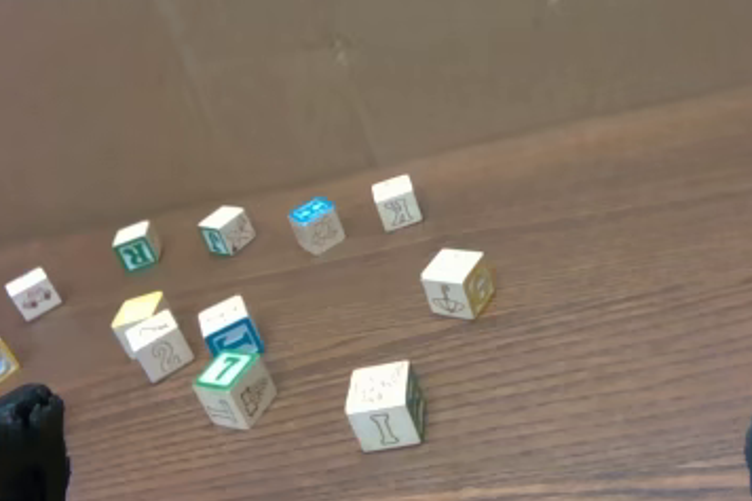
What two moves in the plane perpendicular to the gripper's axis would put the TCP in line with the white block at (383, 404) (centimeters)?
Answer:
The gripper should go 2 cm to the left and 16 cm down.
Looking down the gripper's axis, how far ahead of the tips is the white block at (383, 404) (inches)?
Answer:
It's 7 in.
